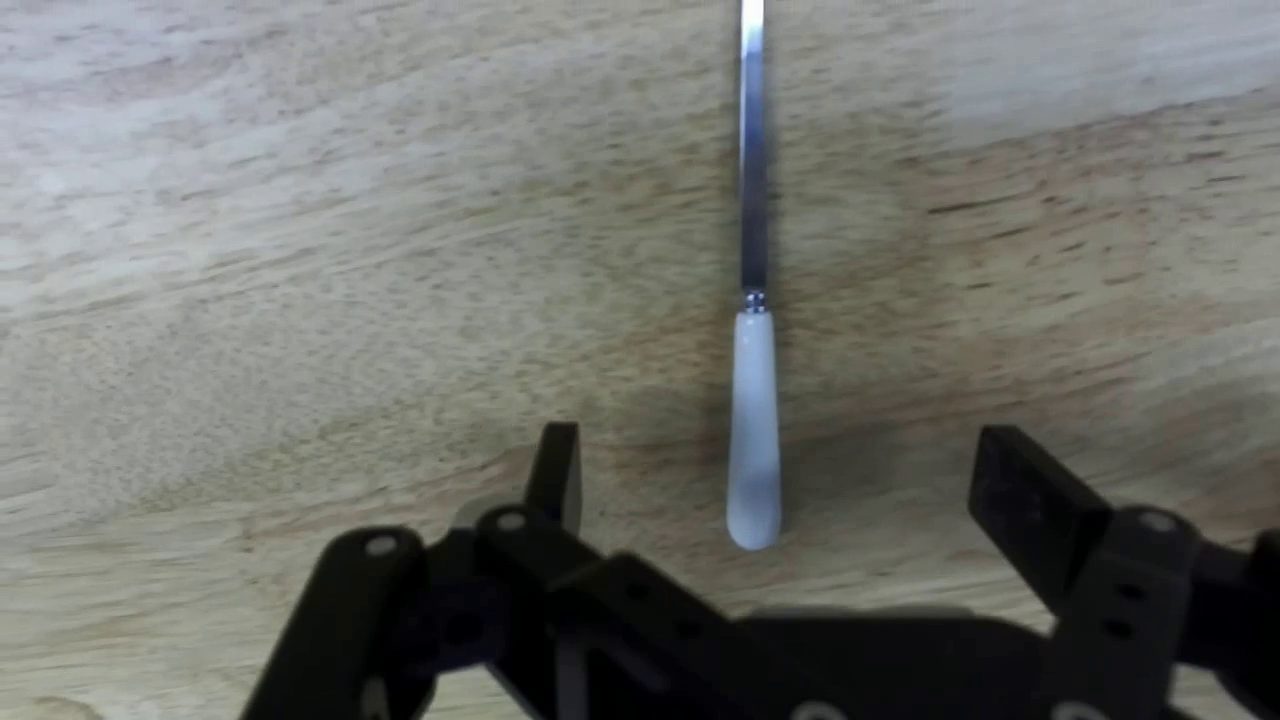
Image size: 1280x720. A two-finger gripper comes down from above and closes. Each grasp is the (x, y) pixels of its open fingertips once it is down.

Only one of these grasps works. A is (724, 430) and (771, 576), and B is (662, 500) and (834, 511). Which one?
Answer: B

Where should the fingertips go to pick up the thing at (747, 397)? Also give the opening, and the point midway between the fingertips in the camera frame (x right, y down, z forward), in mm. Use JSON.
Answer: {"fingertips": [[686, 399], [824, 400]], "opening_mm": 33, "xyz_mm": [27, 9, 176]}

